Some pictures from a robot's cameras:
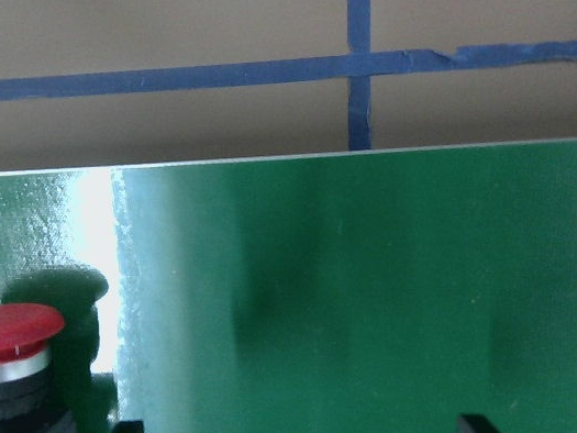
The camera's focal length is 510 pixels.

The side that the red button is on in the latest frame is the left.
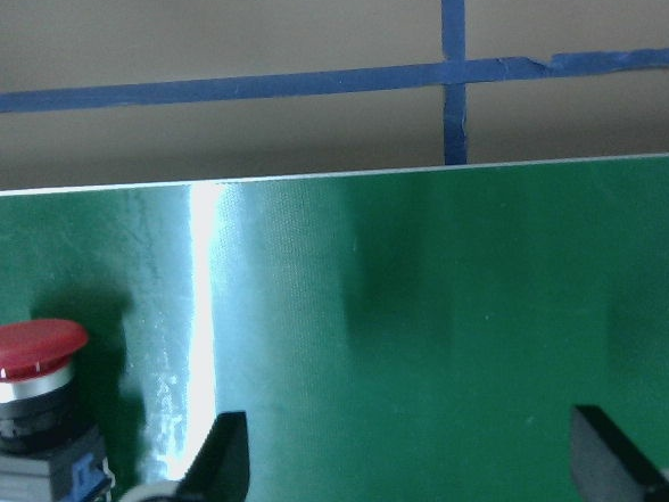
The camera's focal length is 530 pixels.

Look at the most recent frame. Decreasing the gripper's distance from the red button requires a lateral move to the left.
